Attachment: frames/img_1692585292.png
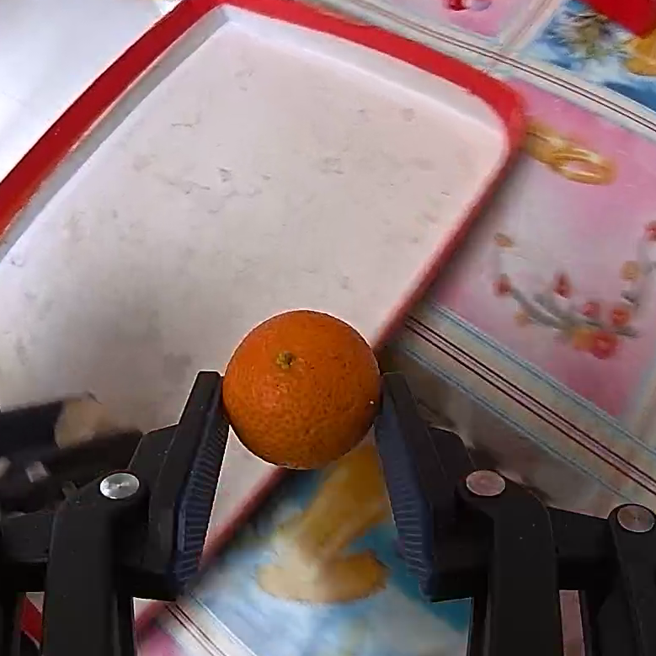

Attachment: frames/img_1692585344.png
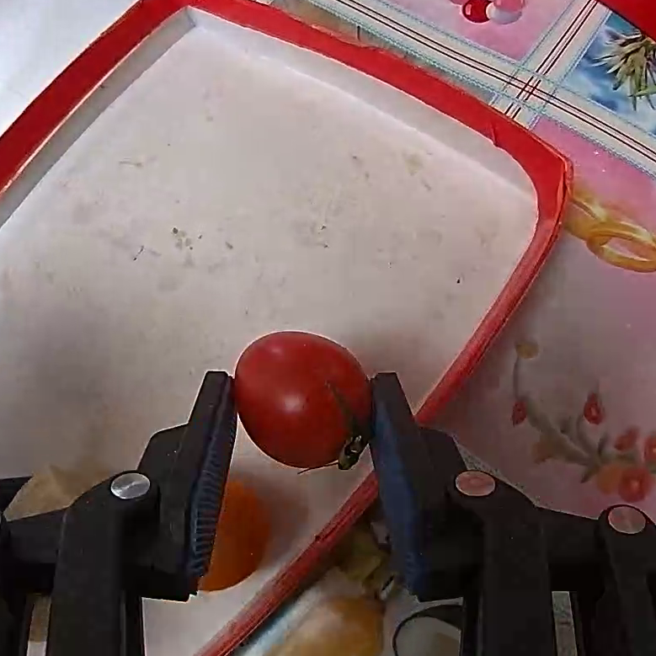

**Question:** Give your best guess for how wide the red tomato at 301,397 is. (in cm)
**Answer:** 2.9

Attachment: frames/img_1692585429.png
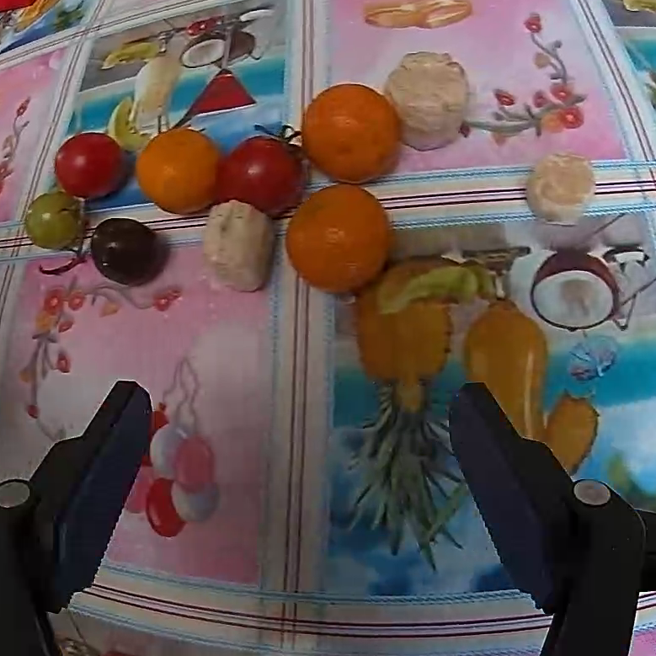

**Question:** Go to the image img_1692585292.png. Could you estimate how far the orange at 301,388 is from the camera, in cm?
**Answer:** 10.2

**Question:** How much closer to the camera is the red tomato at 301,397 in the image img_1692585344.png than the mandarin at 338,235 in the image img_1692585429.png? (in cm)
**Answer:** 5.6

